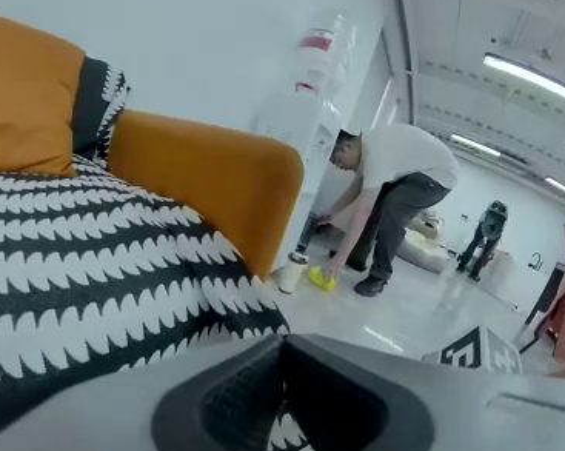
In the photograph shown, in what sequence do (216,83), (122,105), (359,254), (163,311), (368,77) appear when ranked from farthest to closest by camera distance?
(368,77) > (359,254) > (216,83) > (122,105) > (163,311)

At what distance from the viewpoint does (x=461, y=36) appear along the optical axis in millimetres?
1979

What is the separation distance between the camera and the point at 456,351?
173 millimetres

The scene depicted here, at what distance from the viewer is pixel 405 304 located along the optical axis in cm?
139.2

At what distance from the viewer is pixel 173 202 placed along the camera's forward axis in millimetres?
332

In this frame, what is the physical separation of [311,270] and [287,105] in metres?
0.848

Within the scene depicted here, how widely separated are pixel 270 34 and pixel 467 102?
4489 millimetres

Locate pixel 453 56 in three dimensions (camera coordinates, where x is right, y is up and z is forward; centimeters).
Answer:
(246.0, 243.8, 243.4)

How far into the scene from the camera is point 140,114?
0.484 meters

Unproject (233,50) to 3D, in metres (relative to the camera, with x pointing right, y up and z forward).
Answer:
(-0.203, 0.722, 0.809)

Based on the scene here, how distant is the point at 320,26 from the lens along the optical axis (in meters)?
0.856

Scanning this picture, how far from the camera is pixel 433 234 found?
357.1cm

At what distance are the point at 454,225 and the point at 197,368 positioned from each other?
22.012ft

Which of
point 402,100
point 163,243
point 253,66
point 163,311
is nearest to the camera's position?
point 163,311

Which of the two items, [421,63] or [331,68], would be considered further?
[421,63]

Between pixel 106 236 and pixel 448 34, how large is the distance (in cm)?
386.0

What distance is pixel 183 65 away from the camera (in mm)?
689

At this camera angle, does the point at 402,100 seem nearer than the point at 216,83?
No

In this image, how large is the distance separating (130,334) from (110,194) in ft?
0.704

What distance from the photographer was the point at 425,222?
12.727 ft

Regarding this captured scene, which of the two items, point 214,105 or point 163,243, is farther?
point 214,105

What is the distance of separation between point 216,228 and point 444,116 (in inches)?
233.40

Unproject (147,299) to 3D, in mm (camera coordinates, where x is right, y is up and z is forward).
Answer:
(-130, -71, 200)
